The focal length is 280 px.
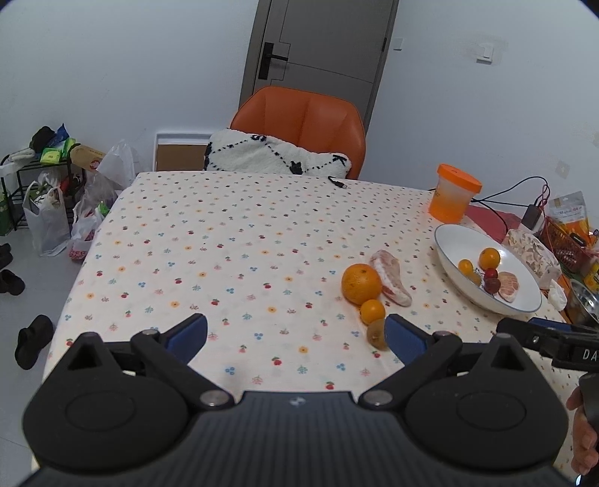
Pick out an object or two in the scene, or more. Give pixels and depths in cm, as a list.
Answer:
- small orange (373, 311): 25.1 cm
- large orange (361, 283): 26.7 cm
- brown-green kiwi (375, 332): 23.5 cm
- peeled pomelo segment (390, 277): 30.1 cm

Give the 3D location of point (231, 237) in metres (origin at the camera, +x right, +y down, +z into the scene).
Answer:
(-0.080, -0.015, 0.337)

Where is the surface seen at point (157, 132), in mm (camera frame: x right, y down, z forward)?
(-849, -715, 1435)

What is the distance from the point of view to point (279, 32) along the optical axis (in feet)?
4.176

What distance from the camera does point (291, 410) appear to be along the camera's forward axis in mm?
56

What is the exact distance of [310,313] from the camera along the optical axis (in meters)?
0.261

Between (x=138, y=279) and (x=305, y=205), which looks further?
(x=305, y=205)

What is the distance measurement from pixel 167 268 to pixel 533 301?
0.489 metres

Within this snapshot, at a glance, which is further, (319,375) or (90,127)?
(90,127)

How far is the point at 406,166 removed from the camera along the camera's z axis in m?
1.479

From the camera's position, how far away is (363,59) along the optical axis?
1496 millimetres

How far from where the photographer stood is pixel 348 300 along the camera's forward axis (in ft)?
0.938

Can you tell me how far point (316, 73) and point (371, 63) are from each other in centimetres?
41.3

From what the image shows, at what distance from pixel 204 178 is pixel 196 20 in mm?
1393

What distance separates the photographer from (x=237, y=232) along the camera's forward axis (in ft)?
1.150

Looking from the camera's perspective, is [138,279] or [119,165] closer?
[138,279]

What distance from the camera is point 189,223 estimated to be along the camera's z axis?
345 mm

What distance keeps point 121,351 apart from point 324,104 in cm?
104.0
